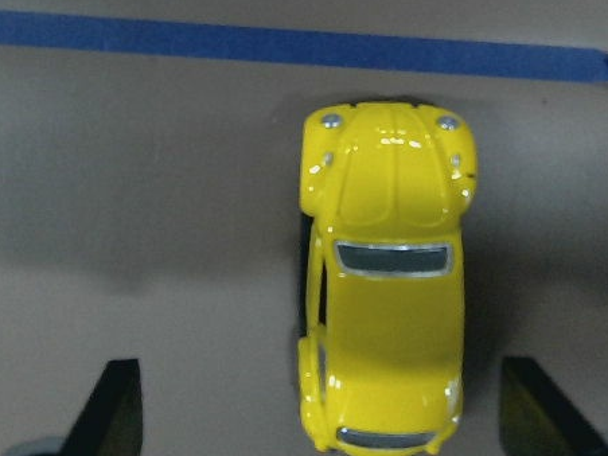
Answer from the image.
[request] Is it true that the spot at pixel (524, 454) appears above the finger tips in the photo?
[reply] No.
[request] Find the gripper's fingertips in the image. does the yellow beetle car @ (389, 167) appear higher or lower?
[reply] The yellow beetle car @ (389, 167) is higher in the image.
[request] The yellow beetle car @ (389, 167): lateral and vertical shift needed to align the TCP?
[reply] You'd go 1.8 cm to the right and 5.1 cm up.
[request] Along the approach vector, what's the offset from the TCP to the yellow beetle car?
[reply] The yellow beetle car is 1.0 cm ahead.
